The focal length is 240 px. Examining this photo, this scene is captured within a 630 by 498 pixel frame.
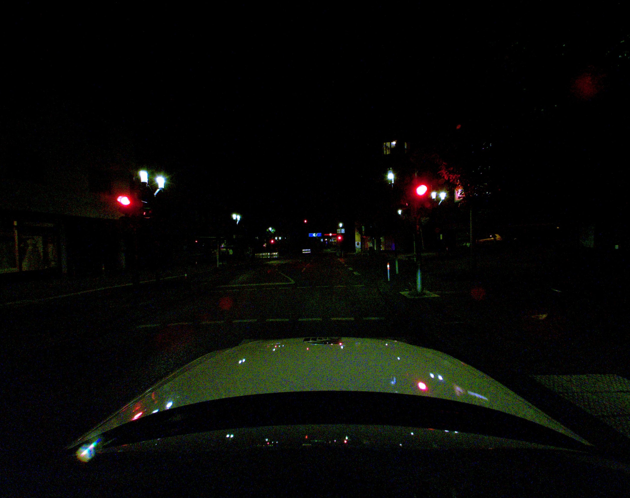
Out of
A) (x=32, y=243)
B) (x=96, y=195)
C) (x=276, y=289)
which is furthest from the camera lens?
(x=96, y=195)

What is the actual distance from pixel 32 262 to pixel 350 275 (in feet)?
55.1

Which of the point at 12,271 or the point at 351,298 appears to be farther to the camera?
the point at 12,271

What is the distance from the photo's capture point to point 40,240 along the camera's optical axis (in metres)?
13.1

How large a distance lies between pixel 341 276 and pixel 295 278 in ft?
7.56

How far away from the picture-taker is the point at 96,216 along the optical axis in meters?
14.4

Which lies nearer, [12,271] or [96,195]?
[12,271]

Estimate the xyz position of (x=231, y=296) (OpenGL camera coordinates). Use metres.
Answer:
(-3.00, -1.64, -8.09)

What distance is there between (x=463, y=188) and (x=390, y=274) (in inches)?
261

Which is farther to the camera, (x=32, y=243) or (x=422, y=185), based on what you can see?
(x=32, y=243)

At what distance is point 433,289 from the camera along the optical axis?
7.49 meters

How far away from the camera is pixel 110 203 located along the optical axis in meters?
15.3

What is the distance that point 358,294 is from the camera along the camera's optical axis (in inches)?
298

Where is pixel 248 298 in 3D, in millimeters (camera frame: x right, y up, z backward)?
(-2237, -1573, -7439)

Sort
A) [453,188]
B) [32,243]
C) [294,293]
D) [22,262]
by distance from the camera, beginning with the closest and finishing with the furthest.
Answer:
[453,188], [294,293], [22,262], [32,243]

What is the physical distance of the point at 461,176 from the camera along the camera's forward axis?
4.55 meters

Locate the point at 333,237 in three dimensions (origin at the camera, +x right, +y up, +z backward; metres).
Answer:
(3.82, 2.64, -63.47)

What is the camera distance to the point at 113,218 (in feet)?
50.5

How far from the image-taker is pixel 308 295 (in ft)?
24.7

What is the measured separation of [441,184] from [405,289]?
3.38 metres

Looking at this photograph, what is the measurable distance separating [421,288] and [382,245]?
40.0 m

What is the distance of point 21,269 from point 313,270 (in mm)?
15851

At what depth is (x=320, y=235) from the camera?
205 ft
